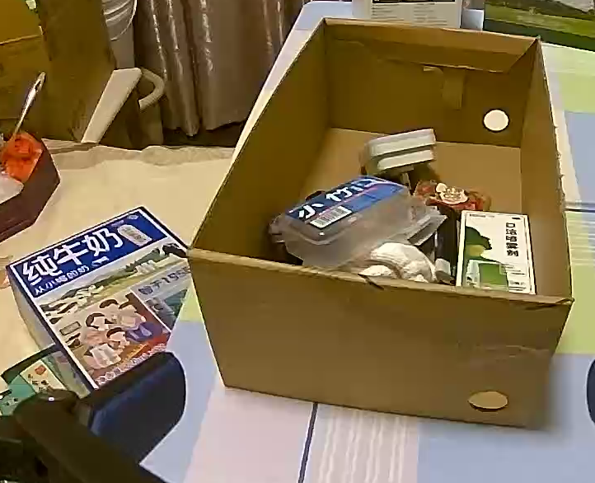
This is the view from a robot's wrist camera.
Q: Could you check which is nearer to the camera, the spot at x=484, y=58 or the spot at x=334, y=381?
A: The spot at x=334, y=381 is closer to the camera.
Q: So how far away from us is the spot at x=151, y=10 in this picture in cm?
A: It's roughly 171.2 cm from the lens.
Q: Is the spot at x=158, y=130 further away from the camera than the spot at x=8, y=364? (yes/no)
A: Yes.
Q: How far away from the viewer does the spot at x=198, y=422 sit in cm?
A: The depth is 40.9 cm.
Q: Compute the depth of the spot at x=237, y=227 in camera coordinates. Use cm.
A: 41.7 cm.
